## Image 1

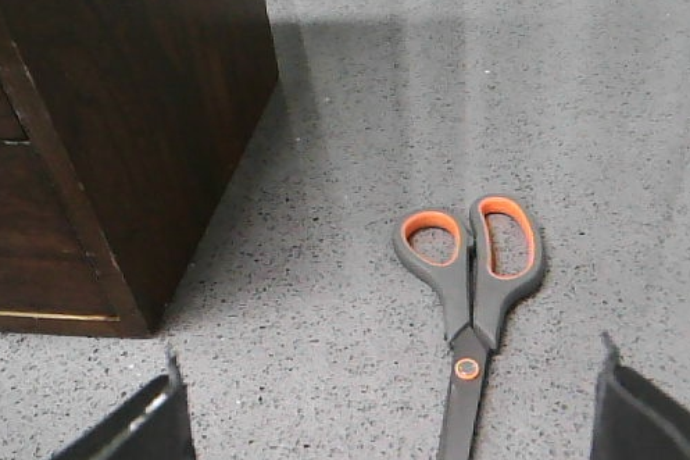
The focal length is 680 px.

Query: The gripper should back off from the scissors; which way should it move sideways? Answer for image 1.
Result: left
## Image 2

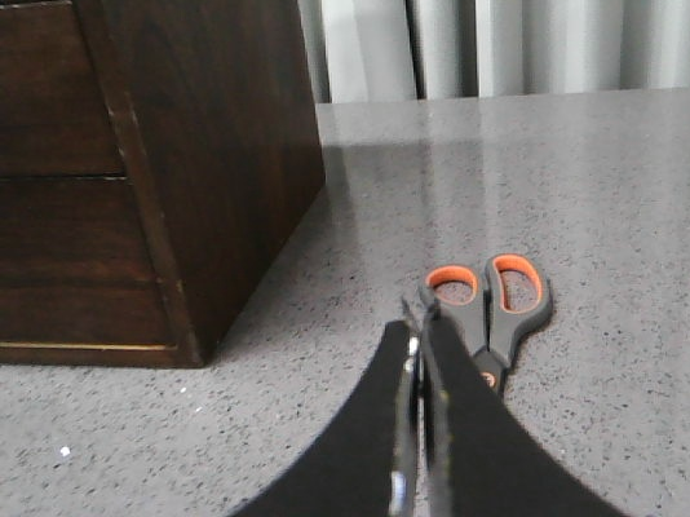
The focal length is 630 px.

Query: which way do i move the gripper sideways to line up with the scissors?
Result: right
